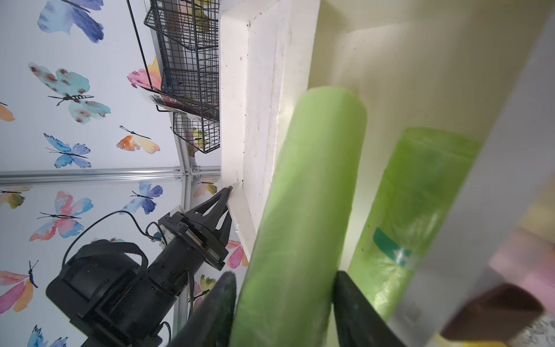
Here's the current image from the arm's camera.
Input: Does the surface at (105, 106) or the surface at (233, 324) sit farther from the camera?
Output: The surface at (105, 106).
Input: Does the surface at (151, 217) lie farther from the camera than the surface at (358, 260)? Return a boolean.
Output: True
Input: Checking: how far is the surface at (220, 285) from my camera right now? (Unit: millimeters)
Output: 82 millimetres.
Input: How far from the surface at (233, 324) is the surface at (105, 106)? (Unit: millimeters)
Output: 647 millimetres.
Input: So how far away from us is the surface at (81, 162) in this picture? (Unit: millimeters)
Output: 615 millimetres.
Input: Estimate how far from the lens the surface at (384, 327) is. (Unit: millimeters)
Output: 62 millimetres.
